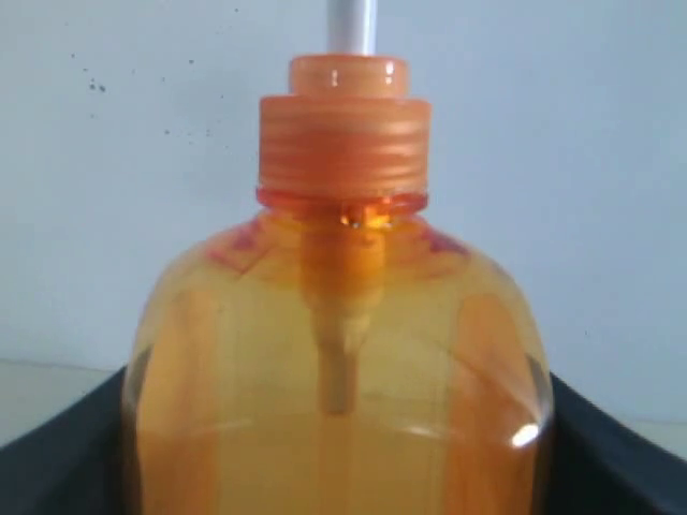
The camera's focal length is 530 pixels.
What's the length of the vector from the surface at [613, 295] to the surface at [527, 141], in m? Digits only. 0.177
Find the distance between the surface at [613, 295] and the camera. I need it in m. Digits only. 0.508
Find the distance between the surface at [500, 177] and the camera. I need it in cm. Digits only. 47.2
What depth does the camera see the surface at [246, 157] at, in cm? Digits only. 49.1
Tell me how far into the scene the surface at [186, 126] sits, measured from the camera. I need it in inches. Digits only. 19.1
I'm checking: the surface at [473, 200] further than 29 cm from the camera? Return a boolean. true
